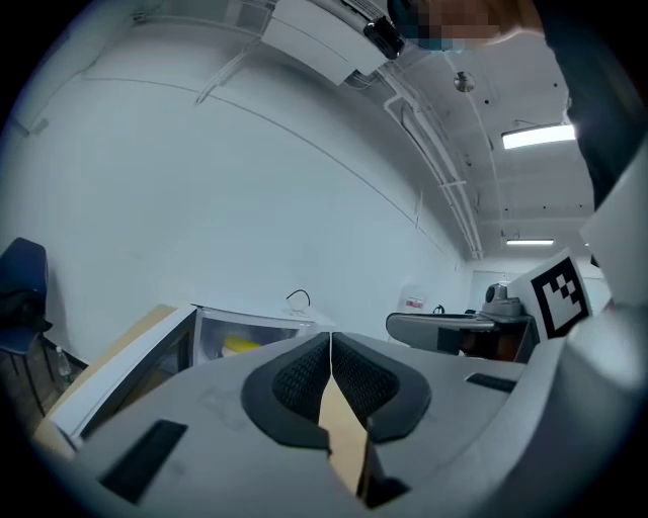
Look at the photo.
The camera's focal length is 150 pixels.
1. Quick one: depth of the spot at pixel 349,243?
~1211 mm
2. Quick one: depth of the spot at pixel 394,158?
~1573 mm
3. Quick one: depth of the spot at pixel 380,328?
~1430 mm
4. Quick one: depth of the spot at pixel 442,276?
~2275 mm
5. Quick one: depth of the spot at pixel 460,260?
~2731 mm
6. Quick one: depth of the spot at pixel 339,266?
~1158 mm
